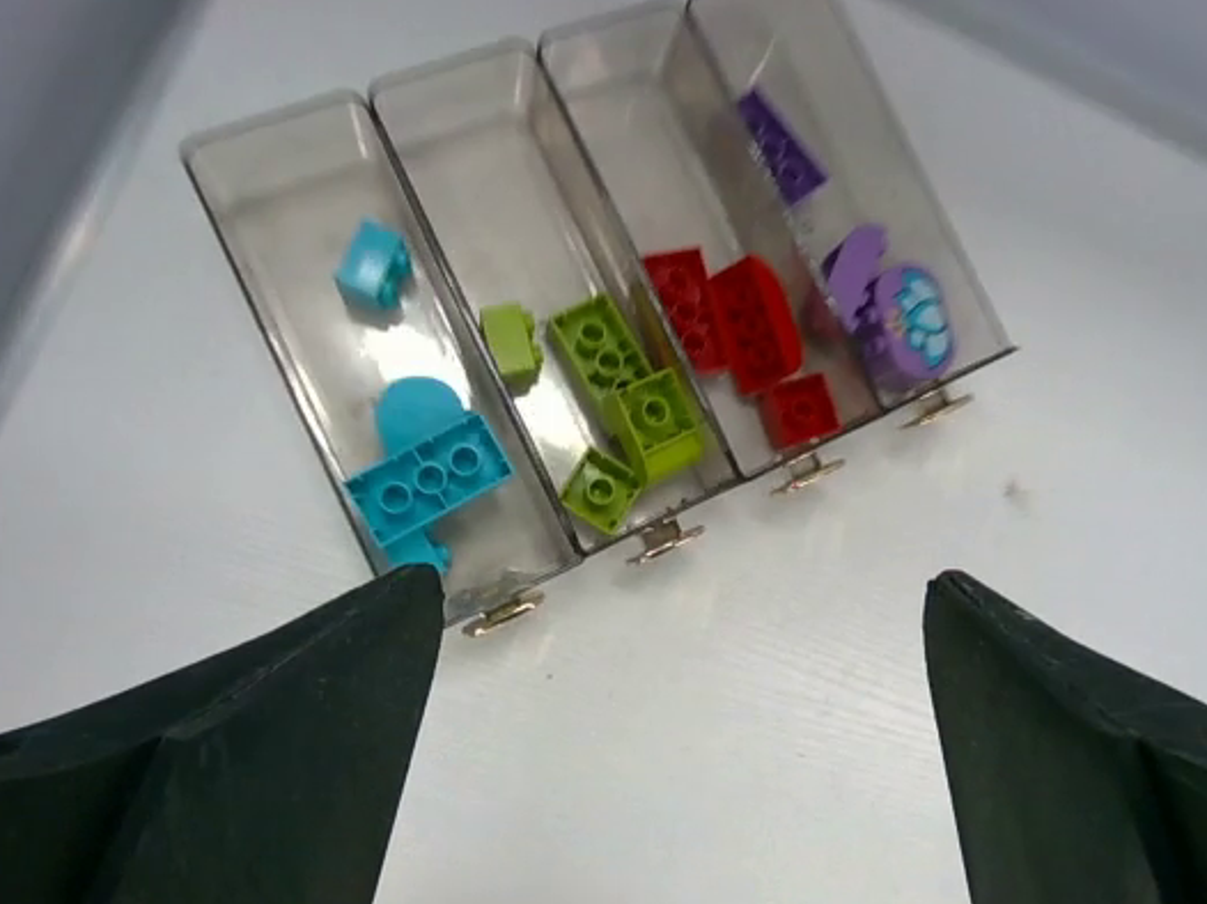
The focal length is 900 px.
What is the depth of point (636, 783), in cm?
43.1
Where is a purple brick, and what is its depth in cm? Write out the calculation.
Position in the image: (797, 173)
Endpoints: (756, 90), (807, 193)
Apparent span = sqrt((807 - 756)^2 + (193 - 90)^2) = 115 px
Physical span: about 6.2 cm
Distance from the camera = focal length * physical span / apparent span = 900 * 6.2 / 115 = 48.5 cm
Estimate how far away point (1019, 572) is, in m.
0.498
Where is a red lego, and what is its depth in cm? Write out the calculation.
Position in the image: (751, 308)
Endpoints: (736, 263), (774, 383)
Apparent span = sqrt((774 - 736)^2 + (383 - 263)^2) = 126 px
Physical span: about 6.4 cm
Distance from the camera = focal length * physical span / apparent span = 900 * 6.4 / 126 = 45.7 cm
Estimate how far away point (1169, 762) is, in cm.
7.1
